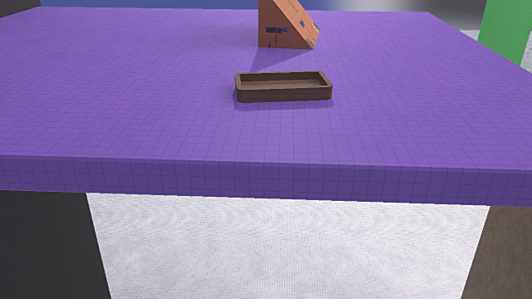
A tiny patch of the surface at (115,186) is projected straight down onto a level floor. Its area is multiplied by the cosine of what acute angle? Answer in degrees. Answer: About 90 deg
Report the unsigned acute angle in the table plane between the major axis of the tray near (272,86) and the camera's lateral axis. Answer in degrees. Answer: About 6 deg
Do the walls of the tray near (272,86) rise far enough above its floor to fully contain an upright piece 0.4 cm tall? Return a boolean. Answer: True
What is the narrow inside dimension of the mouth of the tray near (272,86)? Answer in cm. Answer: About 4.3 cm
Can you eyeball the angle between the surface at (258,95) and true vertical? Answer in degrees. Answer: About 0 deg
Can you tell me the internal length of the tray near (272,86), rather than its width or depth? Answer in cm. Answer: About 8.1 cm
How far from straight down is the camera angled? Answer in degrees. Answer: About 62 deg
